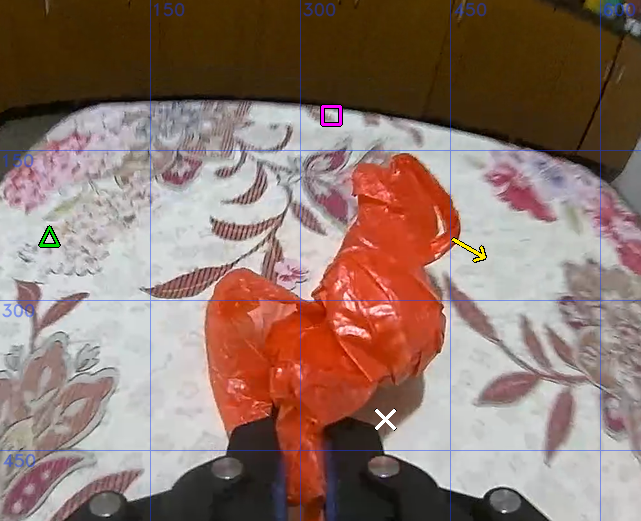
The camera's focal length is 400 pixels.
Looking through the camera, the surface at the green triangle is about 18.3 cm away.
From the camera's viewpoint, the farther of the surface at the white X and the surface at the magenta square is the surface at the magenta square.
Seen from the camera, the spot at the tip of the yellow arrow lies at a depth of 21.3 cm.
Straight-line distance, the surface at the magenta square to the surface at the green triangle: 22.5 cm.
